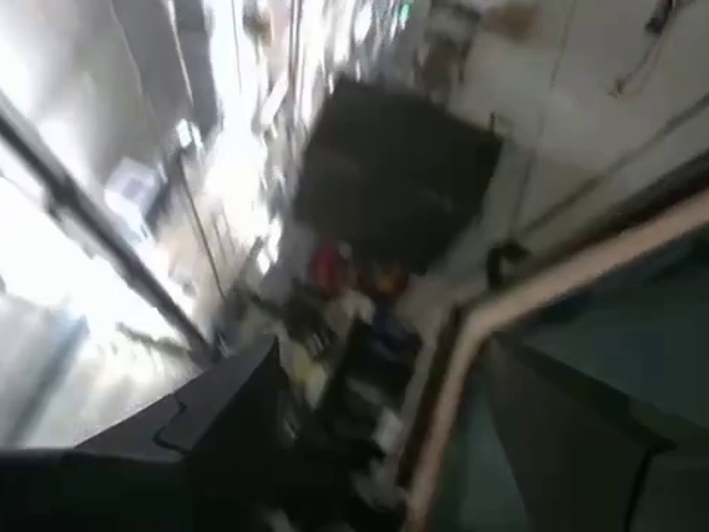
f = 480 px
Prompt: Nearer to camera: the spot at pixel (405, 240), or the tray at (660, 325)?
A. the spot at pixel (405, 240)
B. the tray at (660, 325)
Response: B

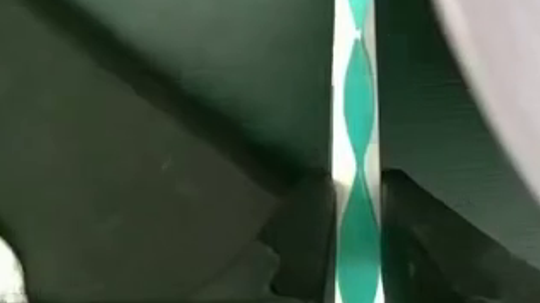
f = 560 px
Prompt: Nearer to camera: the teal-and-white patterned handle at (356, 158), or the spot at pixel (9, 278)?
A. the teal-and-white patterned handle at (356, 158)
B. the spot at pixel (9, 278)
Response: A

